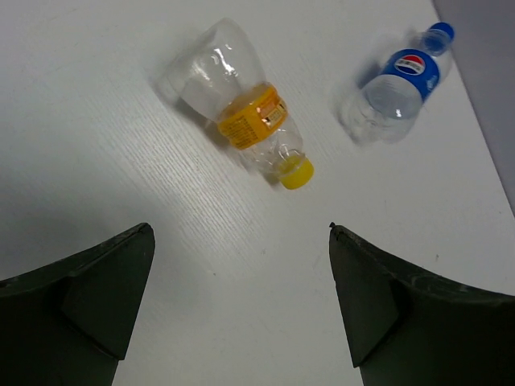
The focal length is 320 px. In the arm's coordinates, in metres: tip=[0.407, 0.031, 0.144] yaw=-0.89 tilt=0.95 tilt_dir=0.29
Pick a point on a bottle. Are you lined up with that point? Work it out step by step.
Bottle: at (217, 75)
Where the gripper would land if it went straight down: (173, 210)
Error right in the image ≈ 0.023 m
Error up in the image ≈ 0.103 m
Image right, in the arm's axes = (cos(yaw), sin(yaw)) = (cos(-0.89), sin(-0.89)) = (0.629, -0.777)
Image up, in the arm's axes = (-sin(yaw), cos(yaw)) = (0.777, 0.629)
Move = error right * image right + error up * image up = 0.023 * (0.629, -0.777) + 0.103 * (0.777, 0.629) = (0.094, 0.047) m
New position = tip + move = (0.407, 0.031) + (0.094, 0.047) = (0.501, 0.078) m
Length of the move = sqrt(0.094^2 + 0.047^2) = 0.105 m
Lined up (within 0.02 m)? 0.105 >= 0.02, so no
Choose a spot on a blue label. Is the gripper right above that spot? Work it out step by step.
Blue label: at (412, 64)
Where the gripper would land if it went straight down: (173, 210)
Error right in the image ≈ 0.216 m
Error up in the image ≈ 0.138 m
Image right, in the arm's axes = (cos(yaw), sin(yaw)) = (cos(-0.89), sin(-0.89)) = (0.629, -0.777)
Image up, in the arm's axes = (-sin(yaw), cos(yaw)) = (0.777, 0.629)
Move = error right * image right + error up * image up = 0.216 * (0.629, -0.777) + 0.138 * (0.777, 0.629) = (0.243, -0.081) m
New position = tip + move = (0.407, 0.031) + (0.243, -0.081) = (0.650, -0.050) m
Length of the move = sqrt(0.243^2 + (-0.081)^2) = 0.256 m
Lined up (within 0.02 m)? 0.256 >= 0.02, so no
